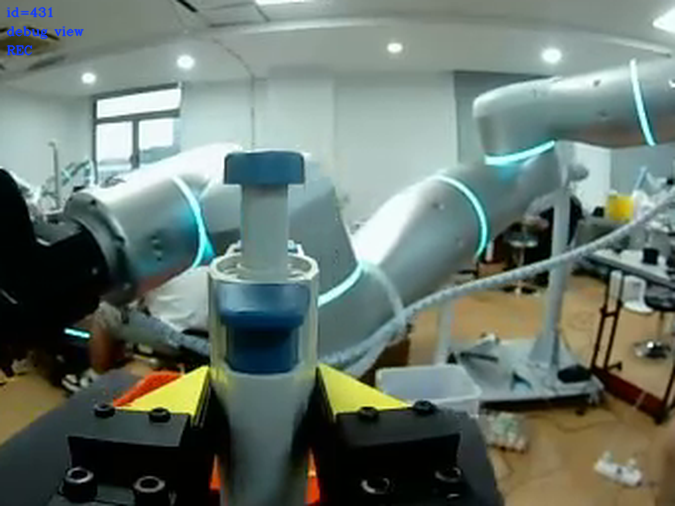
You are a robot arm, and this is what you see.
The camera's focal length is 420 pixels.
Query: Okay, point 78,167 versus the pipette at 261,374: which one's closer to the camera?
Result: pipette at 261,374
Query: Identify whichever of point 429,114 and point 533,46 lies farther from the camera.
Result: point 429,114
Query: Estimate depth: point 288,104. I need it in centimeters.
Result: 509
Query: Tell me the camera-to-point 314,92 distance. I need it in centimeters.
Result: 505
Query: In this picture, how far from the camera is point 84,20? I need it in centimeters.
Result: 280
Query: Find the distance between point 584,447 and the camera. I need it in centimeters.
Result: 157
